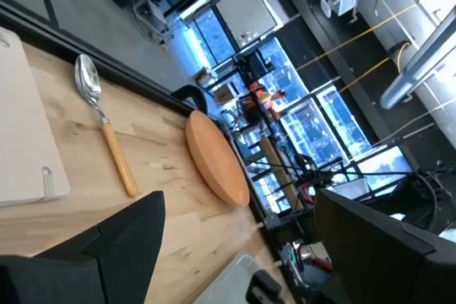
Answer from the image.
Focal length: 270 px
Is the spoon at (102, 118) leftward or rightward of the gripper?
Left.
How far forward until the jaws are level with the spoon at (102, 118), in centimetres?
24.3 centimetres.
